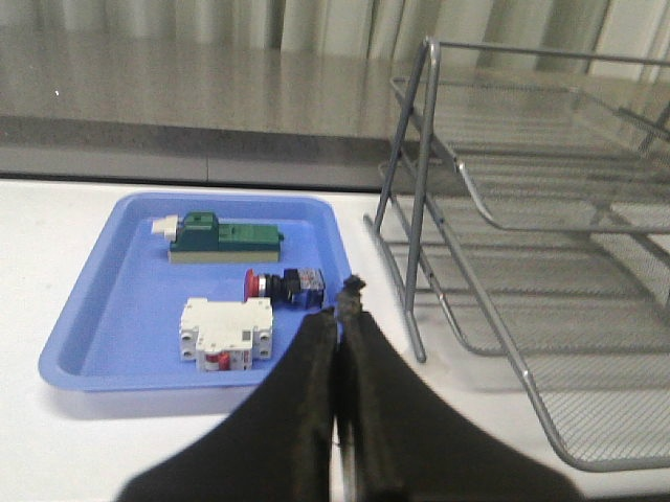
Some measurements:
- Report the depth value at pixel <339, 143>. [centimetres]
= 73.6
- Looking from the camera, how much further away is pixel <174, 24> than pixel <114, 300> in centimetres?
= 72.1
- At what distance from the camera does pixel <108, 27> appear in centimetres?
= 121.2
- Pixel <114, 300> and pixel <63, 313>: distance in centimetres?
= 6.4
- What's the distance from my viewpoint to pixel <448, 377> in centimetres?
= 46.6
